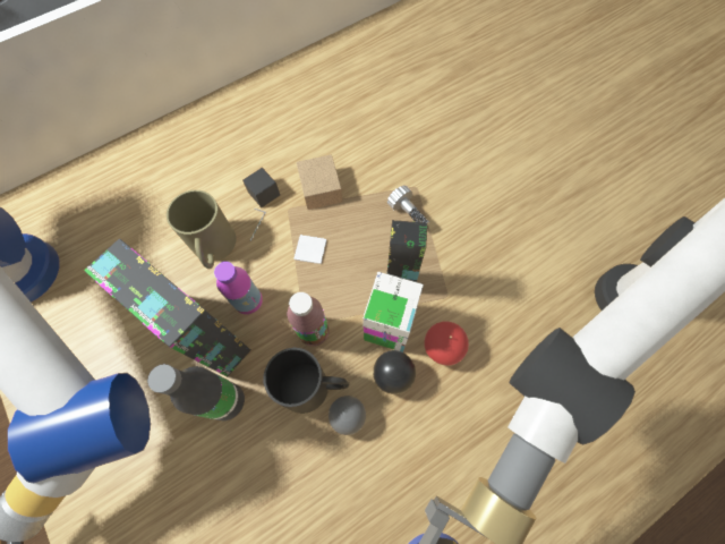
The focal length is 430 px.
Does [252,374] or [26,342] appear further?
[252,374]

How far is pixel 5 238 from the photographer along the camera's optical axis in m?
0.68

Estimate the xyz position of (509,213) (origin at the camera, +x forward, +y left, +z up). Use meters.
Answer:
(0.813, -0.276, 0.110)

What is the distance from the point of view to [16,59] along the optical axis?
68.6 centimetres

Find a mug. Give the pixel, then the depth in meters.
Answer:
(194, 218), 0.776 meters

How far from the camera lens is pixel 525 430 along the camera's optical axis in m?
0.42

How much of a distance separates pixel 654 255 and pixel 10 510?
85.3 cm

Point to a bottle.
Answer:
(238, 288)

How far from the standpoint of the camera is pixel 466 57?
3.176 feet

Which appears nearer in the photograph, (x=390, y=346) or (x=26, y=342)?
(x=26, y=342)

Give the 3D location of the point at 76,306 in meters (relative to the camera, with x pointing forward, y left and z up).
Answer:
(0.754, 0.499, -0.060)

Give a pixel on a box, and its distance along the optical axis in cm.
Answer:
[407, 249], 59.7 cm

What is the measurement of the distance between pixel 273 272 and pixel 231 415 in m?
0.25

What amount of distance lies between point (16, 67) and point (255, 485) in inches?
29.87

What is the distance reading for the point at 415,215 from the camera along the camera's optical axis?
2.561 feet

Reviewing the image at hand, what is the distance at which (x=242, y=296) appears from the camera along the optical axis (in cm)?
67.3

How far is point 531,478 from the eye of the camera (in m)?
0.41

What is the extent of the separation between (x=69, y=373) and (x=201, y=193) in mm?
338

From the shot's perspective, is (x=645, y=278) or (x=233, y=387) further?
(x=233, y=387)

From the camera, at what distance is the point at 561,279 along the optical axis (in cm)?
76.1
